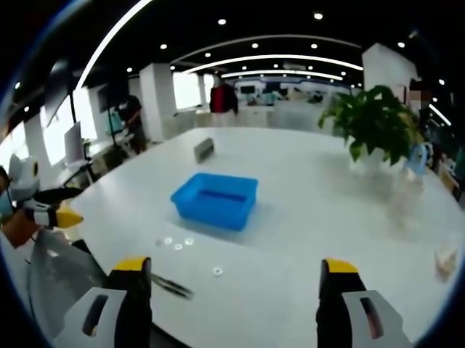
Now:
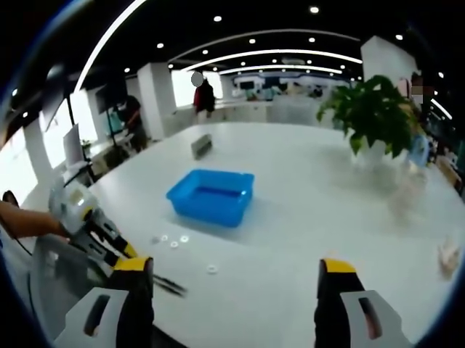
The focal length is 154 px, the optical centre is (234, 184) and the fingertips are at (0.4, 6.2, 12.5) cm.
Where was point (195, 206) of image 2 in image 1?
[199, 210]
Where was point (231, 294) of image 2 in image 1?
[236, 296]
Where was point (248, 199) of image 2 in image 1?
[252, 203]
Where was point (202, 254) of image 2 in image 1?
[207, 256]
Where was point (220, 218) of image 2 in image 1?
[225, 221]
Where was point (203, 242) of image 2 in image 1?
[207, 245]
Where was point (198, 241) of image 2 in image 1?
[203, 244]
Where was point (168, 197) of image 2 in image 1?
[172, 200]
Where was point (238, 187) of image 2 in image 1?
[243, 192]
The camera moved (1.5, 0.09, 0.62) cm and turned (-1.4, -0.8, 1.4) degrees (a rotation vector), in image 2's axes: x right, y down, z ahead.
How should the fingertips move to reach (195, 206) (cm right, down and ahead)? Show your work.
Match in image 1: (199, 210)
Lens distortion: small
Corrected for the turn = (199, 210) rotated by (1.4, 0.8, -1.4) degrees = (202, 207)
Shift in x = 202 - 195 = 7 px, too small to triangulate
Depth by eye: about 30.0 cm
Right of the camera: about -7.9 cm
Down from the camera: about 4.5 cm
From the fingertips = (right, down, depth) - fingertips = (-7.9, 4.5, 30.0) - (0.4, 6.2, 12.5) = (-8.3, -1.7, 17.5) cm
If I closed now, would that point be between the fingertips? no
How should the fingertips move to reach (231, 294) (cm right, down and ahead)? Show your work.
Match in image 1: (236, 296)
Lens distortion: too large to triangulate
Depth by eye: about 18.2 cm
Right of the camera: about -0.4 cm
Down from the camera: about 16.0 cm
From the fingertips = (right, down, depth) - fingertips = (-0.4, 16.0, 18.2) - (0.4, 6.2, 12.5) = (-0.8, 9.8, 5.7) cm
If I closed now, would that point be between the fingertips? no
